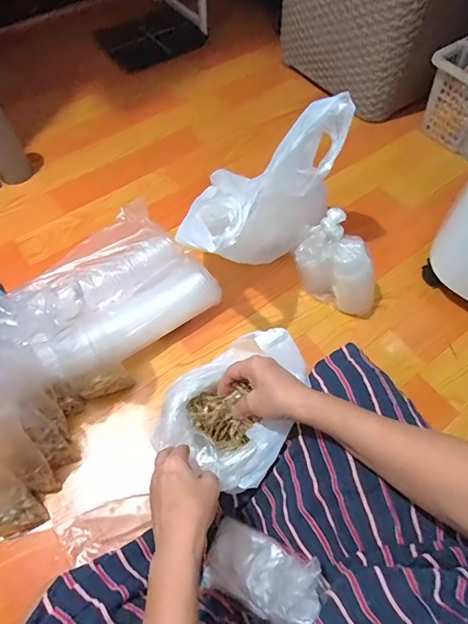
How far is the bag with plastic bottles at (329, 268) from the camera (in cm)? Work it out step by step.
Edge pixels: (339, 208), (340, 312)
True span ≈ 16.7 cm
Apparent span = √((340 - 339)² + (312 - 208)²) = 104 px
Focal length ≈ 410 px
Distance from the camera = focal length · true span / apparent span = 410 · 16.7 / 104 = 65.8 cm
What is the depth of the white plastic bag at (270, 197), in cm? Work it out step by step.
Edge pixels: (175, 237), (355, 109)
True span ≈ 33.9 cm
Apparent span = √((355 - 175)² + (237 - 109)²) = 221 px
Distance from the camera = focal length · true span / apparent span = 410 · 33.9 / 221 = 62.9 cm
